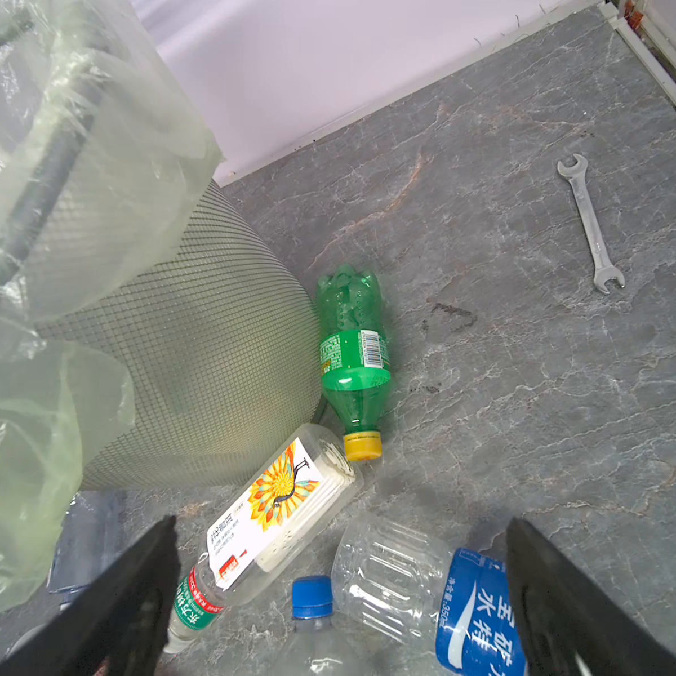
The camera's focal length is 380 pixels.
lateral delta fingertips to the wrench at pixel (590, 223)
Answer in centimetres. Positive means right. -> 22.2
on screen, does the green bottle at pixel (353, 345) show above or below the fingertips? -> Above.
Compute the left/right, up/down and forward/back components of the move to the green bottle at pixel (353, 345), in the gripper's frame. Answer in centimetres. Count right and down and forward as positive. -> 1.4, 6.9, 21.6
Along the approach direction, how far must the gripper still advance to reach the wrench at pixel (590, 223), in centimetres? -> 27.0
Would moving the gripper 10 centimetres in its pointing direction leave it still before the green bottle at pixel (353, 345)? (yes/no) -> Yes.
